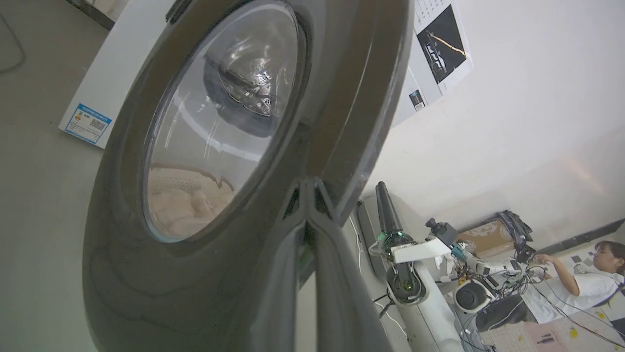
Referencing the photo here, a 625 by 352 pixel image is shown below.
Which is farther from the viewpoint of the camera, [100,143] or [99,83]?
[100,143]

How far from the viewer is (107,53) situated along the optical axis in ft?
1.438

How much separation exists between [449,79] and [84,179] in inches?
34.96

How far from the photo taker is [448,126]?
120.8 centimetres

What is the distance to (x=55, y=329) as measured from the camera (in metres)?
0.397

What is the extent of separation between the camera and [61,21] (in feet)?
2.091

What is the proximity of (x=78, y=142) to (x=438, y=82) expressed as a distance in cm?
87.6

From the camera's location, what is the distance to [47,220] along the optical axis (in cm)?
45.5

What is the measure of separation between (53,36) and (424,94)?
3.253 ft

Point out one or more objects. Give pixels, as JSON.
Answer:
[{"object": "person", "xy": [591, 283]}]

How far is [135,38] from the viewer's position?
0.423 m

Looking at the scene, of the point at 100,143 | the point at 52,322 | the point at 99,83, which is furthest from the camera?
the point at 100,143

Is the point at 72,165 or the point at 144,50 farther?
the point at 72,165

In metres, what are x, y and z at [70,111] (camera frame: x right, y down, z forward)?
(-0.548, -0.134, 0.523)

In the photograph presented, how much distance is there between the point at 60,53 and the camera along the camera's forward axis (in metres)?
0.605

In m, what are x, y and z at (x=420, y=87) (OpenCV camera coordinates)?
(0.259, -0.192, 0.553)

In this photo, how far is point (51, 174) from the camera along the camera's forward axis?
1.610 feet

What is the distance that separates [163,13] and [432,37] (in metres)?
0.519
